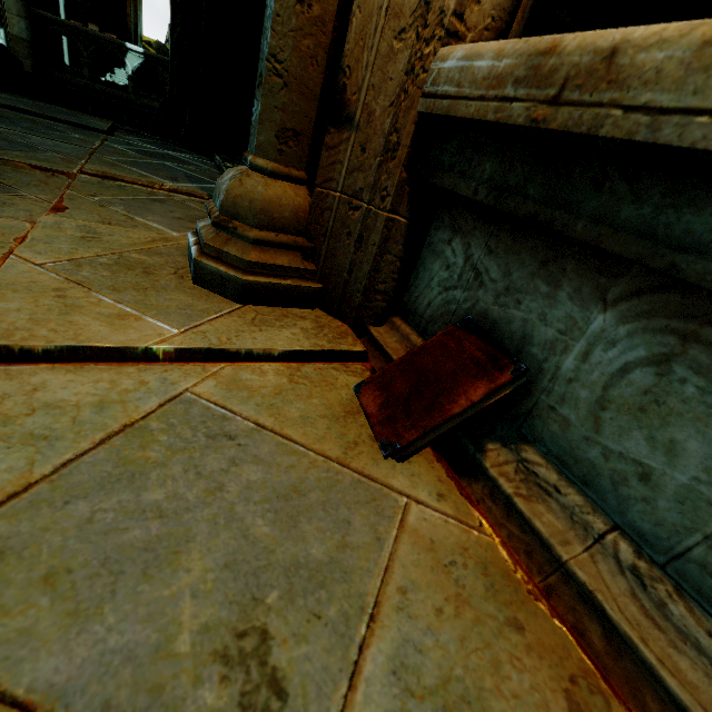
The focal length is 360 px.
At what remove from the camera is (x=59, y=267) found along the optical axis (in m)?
1.04

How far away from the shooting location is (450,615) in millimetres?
566

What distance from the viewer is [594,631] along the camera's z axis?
62 centimetres

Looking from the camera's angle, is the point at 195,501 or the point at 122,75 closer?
the point at 195,501

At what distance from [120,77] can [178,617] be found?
19102mm

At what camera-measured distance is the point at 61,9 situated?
12.6 meters

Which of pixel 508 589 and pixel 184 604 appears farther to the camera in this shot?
pixel 508 589

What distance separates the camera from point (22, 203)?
1512mm

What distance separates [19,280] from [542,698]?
4.57ft

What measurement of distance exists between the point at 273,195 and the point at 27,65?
13.8 metres

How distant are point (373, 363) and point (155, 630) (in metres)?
0.89

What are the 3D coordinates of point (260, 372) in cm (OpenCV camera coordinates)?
(-26, 4, 96)

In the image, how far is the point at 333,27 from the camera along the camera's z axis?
988mm

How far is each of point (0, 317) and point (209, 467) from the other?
0.60 m

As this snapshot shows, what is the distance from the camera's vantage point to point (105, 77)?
13.0 m

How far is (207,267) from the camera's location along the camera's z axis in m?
1.15

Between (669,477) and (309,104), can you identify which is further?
(309,104)

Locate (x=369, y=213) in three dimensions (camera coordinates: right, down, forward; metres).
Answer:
(0.04, -0.45, 1.13)

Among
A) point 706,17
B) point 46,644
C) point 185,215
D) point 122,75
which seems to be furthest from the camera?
point 122,75

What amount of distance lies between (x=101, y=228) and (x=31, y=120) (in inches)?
103

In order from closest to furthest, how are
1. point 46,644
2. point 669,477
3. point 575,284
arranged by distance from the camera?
point 46,644 → point 669,477 → point 575,284

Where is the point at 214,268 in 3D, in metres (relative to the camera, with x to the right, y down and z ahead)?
(-0.46, -0.28, 1.14)

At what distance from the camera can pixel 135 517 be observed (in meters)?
0.55
